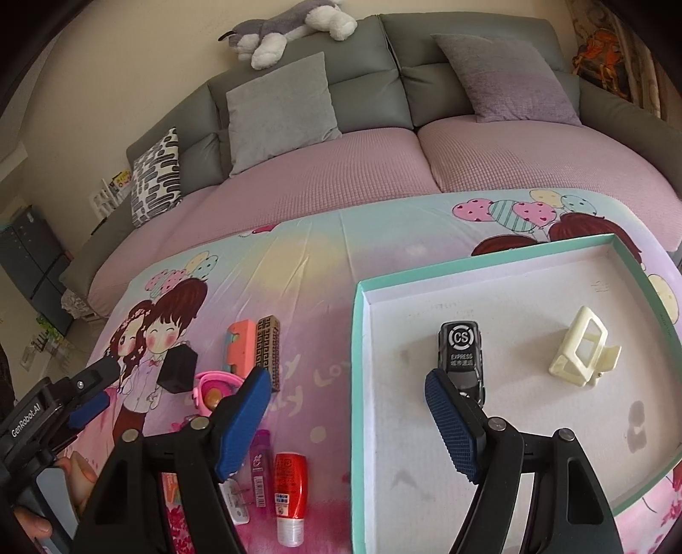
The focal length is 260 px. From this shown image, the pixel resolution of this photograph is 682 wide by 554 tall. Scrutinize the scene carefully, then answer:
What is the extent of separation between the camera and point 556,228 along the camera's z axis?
226mm

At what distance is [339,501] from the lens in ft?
0.474

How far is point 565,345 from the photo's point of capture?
12.9 centimetres

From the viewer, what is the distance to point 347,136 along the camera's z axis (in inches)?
27.56

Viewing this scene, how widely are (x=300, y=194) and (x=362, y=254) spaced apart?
264 mm

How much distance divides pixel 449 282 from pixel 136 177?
1374 millimetres

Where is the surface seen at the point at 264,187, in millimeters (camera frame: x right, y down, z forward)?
(-199, -279, 578)

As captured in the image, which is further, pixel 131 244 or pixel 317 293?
pixel 131 244

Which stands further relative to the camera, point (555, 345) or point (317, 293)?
point (317, 293)

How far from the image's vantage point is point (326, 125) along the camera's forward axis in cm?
67.7

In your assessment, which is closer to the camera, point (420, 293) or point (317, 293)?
point (420, 293)

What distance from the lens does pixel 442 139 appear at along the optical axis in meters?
0.539

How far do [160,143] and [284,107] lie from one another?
2.134 ft

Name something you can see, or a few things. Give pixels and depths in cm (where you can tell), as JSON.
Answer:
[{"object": "cream clip", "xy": [583, 353]}, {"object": "black toy car", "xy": [461, 353], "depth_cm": 15.9}]

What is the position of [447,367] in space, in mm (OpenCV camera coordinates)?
(66, 44, 159)

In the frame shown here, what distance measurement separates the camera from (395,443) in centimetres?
16.2

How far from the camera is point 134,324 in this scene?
0.367 meters

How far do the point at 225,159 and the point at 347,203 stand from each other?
2.735ft
